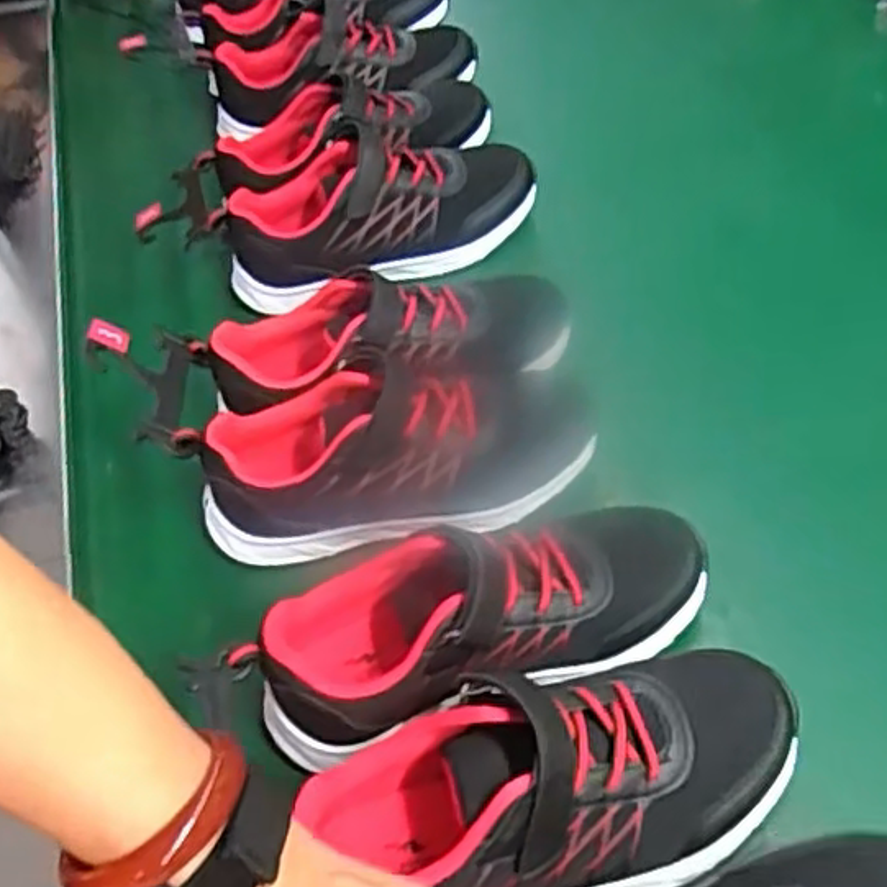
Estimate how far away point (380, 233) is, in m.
0.694
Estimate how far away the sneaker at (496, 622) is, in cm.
48.3
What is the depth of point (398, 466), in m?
0.533
